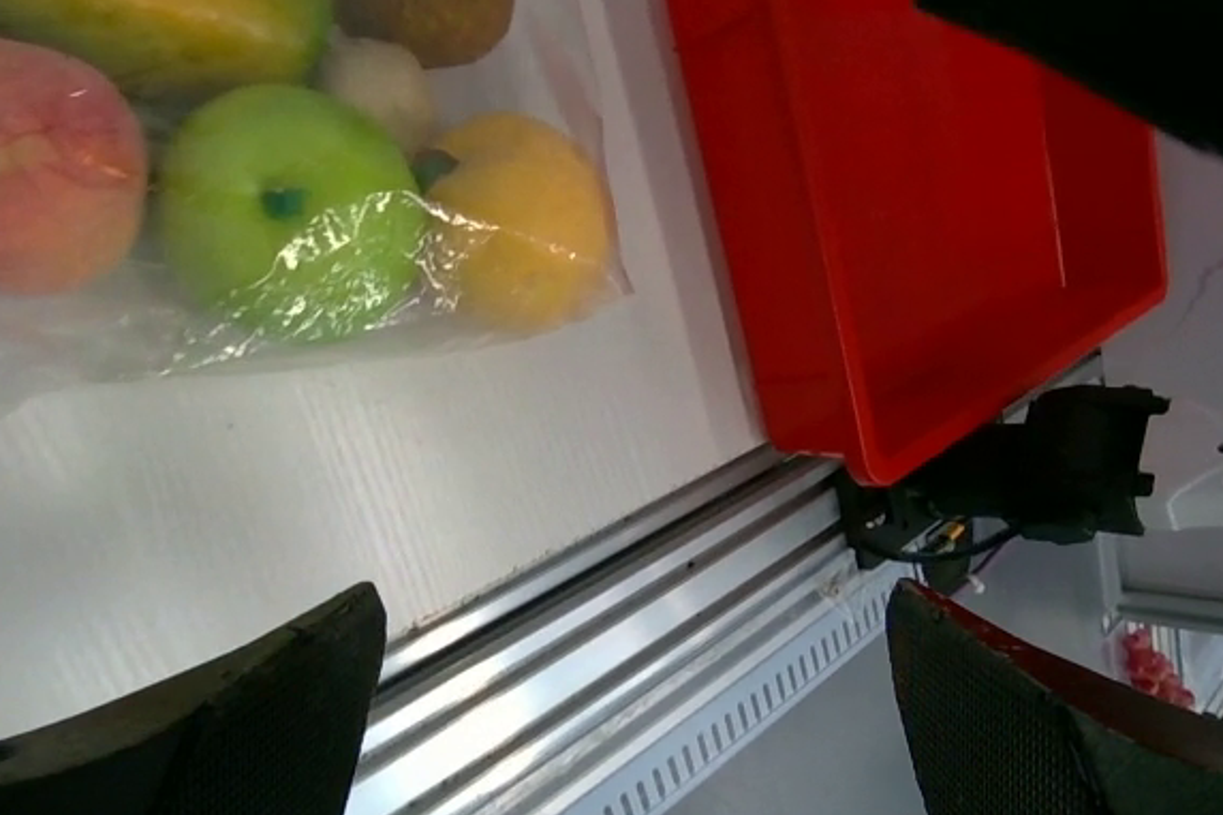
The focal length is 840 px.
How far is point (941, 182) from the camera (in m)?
0.58
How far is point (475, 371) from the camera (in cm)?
36.0
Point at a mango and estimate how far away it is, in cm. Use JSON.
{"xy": [167, 37], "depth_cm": 23.8}
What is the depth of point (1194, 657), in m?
0.97
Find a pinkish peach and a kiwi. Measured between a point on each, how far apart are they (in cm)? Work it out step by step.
Pinkish peach: at (48, 144), depth ≈ 21.2 cm
Kiwi: at (452, 22), depth ≈ 29.3 cm
Offset in the image plane ≈ 11.5 cm
Depth offset = 29.3 - 21.2 = 8.1 cm
Straight-line distance = sqrt(offset in the image plane^2 + depth offset^2) = sqrt(11.5^2 + 8.1^2) = 14.1 cm
